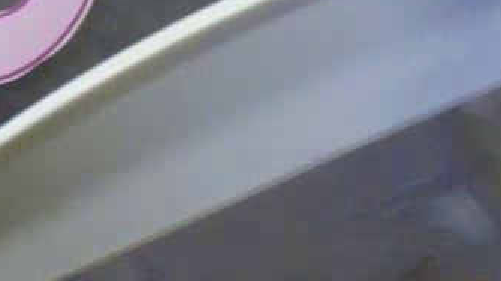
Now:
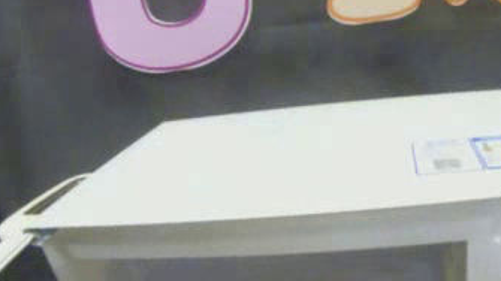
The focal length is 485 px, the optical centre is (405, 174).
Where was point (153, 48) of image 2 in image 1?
[2, 49]
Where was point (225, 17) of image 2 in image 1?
out of view
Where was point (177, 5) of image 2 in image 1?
out of view
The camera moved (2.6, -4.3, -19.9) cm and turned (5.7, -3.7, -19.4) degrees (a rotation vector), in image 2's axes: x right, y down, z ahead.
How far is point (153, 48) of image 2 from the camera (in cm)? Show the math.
Match in image 1: (2, 49)
Lens distortion: too large to triangulate
Depth by eye ~ 59.2 cm
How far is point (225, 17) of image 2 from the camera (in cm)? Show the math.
Match in image 1: out of view, so can't triangulate
Depth by eye ~ 58.1 cm
